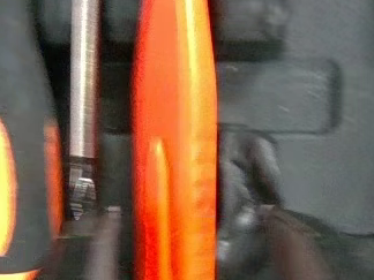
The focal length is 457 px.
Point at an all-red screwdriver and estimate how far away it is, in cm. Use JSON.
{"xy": [177, 128], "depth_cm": 10.0}
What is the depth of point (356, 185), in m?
0.119
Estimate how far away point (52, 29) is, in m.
0.106
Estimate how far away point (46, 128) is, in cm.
10.3
